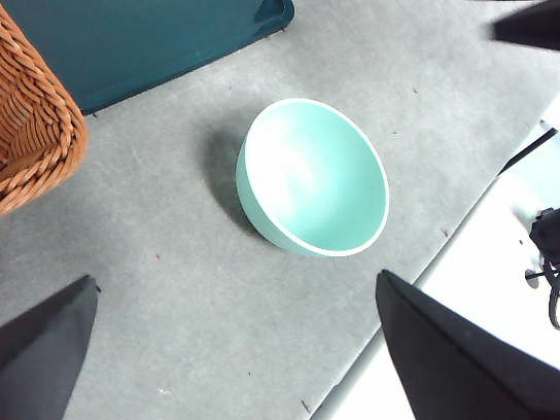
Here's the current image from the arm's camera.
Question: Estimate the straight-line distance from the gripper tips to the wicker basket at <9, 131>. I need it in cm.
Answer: 21.4 centimeters in a straight line.

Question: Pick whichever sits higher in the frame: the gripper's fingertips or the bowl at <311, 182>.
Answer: The bowl at <311, 182> is higher in the frame.

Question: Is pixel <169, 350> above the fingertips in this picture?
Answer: No.

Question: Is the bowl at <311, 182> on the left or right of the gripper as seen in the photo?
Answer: The answer is right.

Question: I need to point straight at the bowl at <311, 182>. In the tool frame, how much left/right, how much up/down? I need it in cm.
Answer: You'd move 6.2 centimeters right and 7.6 centimeters down.

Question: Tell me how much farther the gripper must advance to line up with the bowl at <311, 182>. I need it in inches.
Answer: Around 10.5 inches to go.

